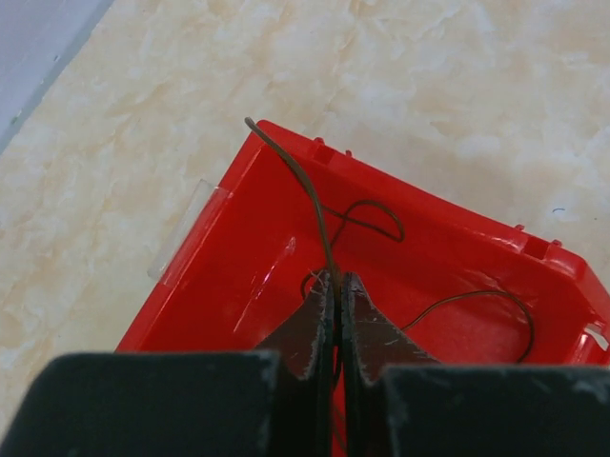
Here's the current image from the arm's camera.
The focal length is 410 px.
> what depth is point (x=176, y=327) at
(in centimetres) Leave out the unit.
18.0
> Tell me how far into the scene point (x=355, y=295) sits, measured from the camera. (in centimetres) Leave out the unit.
11.2
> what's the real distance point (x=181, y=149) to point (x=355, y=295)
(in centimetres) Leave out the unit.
20.5
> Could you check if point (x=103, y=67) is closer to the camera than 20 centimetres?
No
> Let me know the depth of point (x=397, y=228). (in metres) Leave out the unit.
0.182
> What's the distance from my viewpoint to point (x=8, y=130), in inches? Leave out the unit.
12.7
